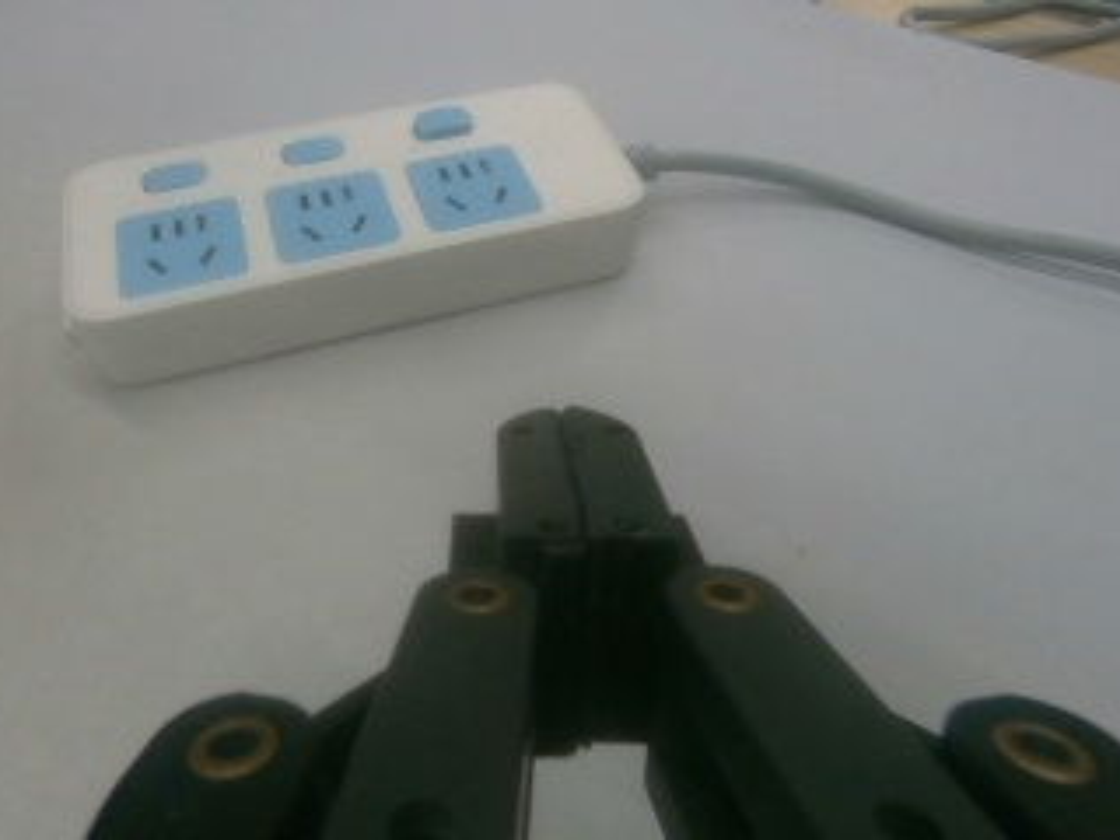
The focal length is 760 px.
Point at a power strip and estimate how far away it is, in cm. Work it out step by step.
Position in the image: (278, 239)
Edges: (63, 284), (632, 170)
Apparent size = √((632 − 63)² + (284 − 170)²) = 580 px
Real size ≈ 16.5 cm
Depth = focal length × real size ÷ apparent size = 760 × 16.5 ÷ 580 = 21.6 cm
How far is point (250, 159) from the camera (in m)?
0.234
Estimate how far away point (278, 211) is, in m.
0.218
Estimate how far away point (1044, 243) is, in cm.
24.7
